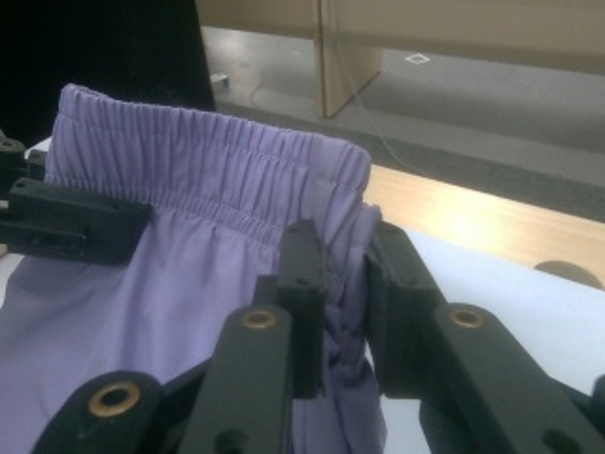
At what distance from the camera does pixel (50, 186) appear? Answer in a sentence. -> Pixel (50, 186) appears at a camera distance of 11.1 cm.
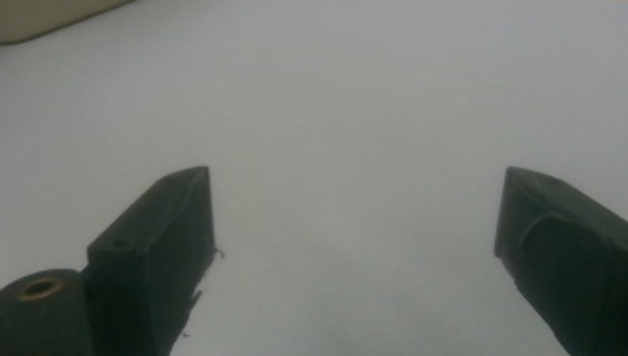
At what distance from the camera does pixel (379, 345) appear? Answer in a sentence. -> Pixel (379, 345) appears at a camera distance of 15.9 cm.
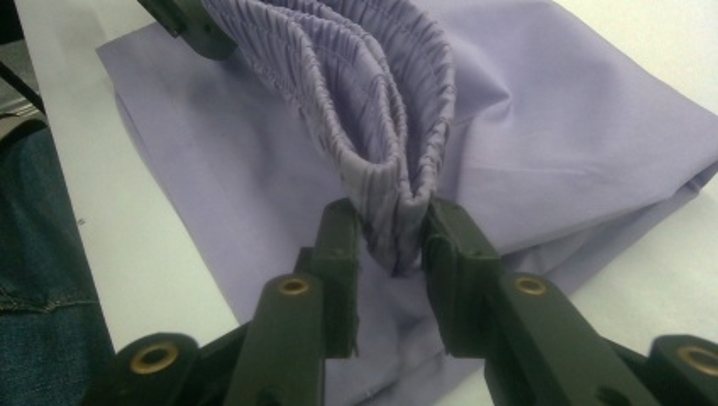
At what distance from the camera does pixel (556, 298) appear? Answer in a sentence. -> Pixel (556, 298) appears at a camera distance of 6.5 cm.
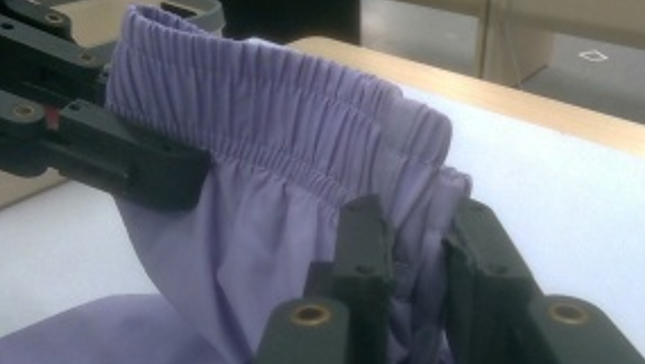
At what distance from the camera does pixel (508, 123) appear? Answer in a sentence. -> Pixel (508, 123) appears at a camera distance of 40.3 cm.
